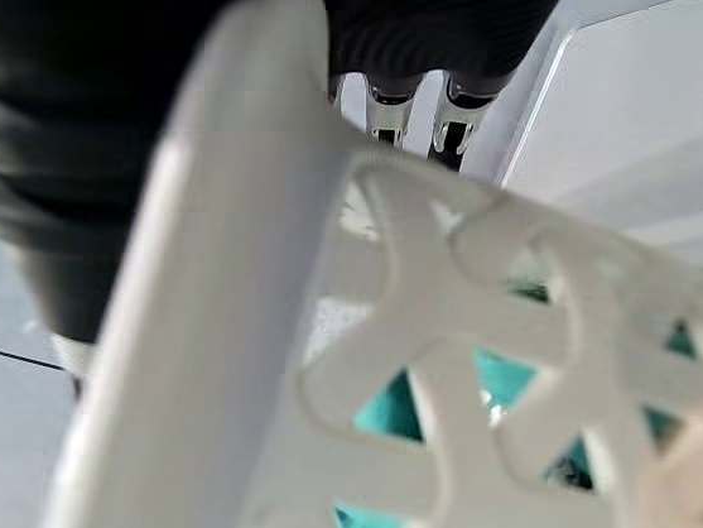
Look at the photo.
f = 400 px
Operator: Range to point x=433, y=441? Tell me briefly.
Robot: The camera is 0.056 metres from point x=433, y=441.
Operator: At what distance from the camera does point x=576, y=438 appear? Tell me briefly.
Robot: 0.061 metres or so.
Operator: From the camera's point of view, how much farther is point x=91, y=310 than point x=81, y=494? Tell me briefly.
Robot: by 0.021 metres
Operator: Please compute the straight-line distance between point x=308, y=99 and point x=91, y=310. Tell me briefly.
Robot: Roughly 0.047 metres.
